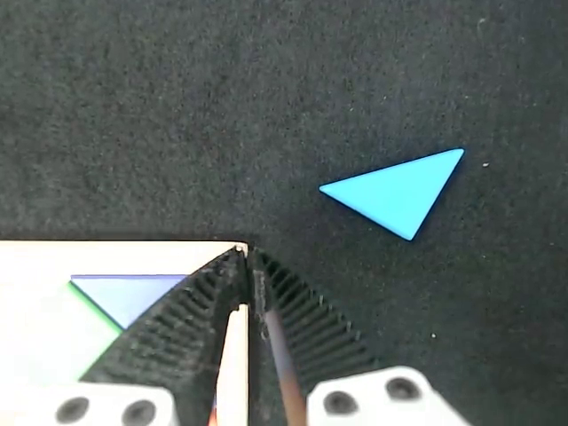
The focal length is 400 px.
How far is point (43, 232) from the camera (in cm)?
14.5
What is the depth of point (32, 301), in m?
0.14
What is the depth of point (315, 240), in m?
0.14
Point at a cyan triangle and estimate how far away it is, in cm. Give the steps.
Pixel: (399, 190)
Opposite edges: (390, 166), (411, 239)
Size in pixels = √((411 − 390)² + (239 − 166)²) = 76 px
Real size ≈ 2.6 cm
Depth = focal length × real size / size in pixels = 400 × 2.6 / 76 = 13.7 cm
